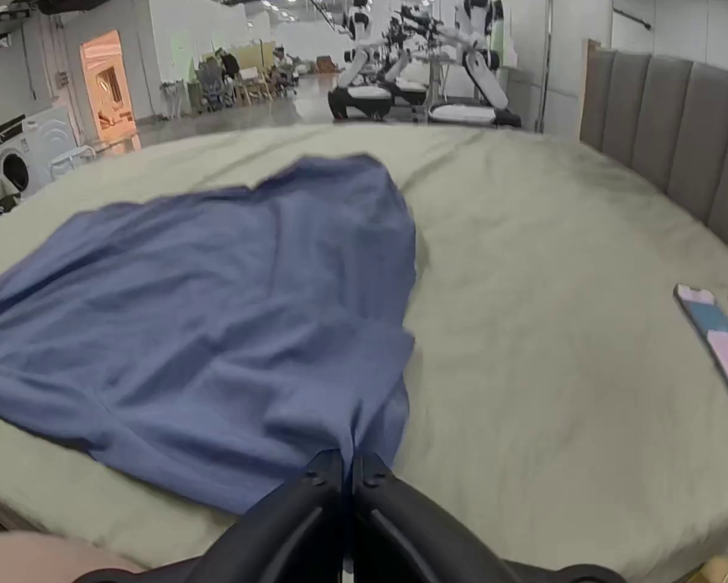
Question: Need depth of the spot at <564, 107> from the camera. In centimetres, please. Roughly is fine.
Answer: 246 centimetres from the camera.

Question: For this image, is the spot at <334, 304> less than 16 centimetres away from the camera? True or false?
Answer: false

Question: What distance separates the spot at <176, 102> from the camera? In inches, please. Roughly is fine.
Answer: It's about 231 inches away.

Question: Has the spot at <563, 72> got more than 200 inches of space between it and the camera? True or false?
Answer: false

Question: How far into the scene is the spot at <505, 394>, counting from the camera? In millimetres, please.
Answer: That's 222 millimetres.

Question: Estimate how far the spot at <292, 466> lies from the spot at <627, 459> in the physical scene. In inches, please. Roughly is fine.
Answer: Roughly 9 inches in a straight line.

